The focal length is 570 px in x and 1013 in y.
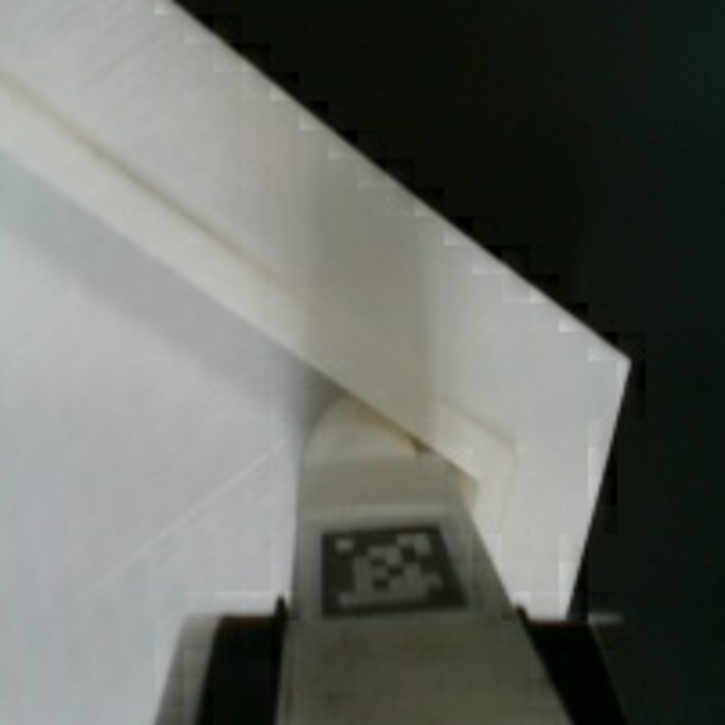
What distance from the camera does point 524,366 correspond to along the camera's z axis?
12.7cm

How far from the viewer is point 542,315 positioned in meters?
0.13

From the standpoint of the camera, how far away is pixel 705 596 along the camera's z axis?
0.17 metres

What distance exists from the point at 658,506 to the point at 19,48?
0.17 metres

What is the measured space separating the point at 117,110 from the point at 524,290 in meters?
0.09

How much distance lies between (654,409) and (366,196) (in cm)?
9.5

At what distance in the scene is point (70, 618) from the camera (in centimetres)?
14.7

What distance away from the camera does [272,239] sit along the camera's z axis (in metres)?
0.12

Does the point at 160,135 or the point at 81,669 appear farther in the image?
the point at 81,669

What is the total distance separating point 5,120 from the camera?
109 mm

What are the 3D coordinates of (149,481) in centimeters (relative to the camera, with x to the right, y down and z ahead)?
(-5.4, 1.7, 14.6)

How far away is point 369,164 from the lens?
0.12m

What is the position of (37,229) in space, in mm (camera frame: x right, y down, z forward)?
(-77, -18, 135)

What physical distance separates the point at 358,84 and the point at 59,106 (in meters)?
0.07

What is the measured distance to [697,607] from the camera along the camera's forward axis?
0.17 m

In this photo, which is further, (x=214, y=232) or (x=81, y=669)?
(x=81, y=669)
